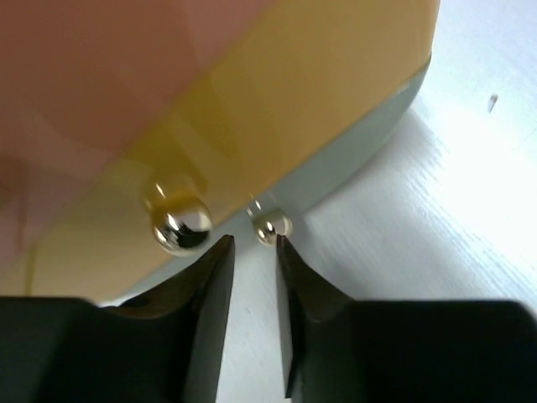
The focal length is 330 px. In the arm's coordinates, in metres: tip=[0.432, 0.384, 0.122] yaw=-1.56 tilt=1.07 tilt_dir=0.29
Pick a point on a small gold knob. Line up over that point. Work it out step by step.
Small gold knob: pixel (270, 227)
Going straight down, the gripper lands at: (322, 244)
Offset right in the image ≈ -0.013 m
Offset up in the image ≈ 0.009 m
Image right, in the arm's axes = (cos(yaw), sin(yaw)) = (cos(-1.56), sin(-1.56)) = (0.011, -1.000)
Image up, in the arm's axes = (-sin(yaw), cos(yaw)) = (1.000, 0.011)
Move = offset right × image right + offset up × image up = -0.013 × (0.011, -1.000) + 0.009 × (1.000, 0.011) = (0.009, 0.013) m
Goal = tip + move = (0.432, 0.384) + (0.009, 0.013) = (0.441, 0.397) m
Distance to move = √(0.009² + 0.013²) = 0.016 m
Lined up before moving (within 0.02 m)? 0.016 < 0.02, so yes
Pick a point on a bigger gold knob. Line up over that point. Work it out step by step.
Bigger gold knob: pixel (178, 225)
Going straight down, the gripper lands at: (322, 244)
Offset right in the image ≈ -0.010 m
Offset up in the image ≈ 0.006 m
Image right, in the arm's axes = (cos(yaw), sin(yaw)) = (cos(-1.56), sin(-1.56)) = (0.011, -1.000)
Image up, in the arm's axes = (-sin(yaw), cos(yaw)) = (1.000, 0.011)
Move = offset right × image right + offset up × image up = -0.010 × (0.011, -1.000) + 0.006 × (1.000, 0.011) = (0.006, 0.010) m
Goal = tip + move = (0.432, 0.384) + (0.006, 0.010) = (0.438, 0.394) m
Distance to move = √(0.006² + 0.010²) = 0.012 m
Lined up before moving (within 0.02 m)? 0.012 < 0.02, so yes
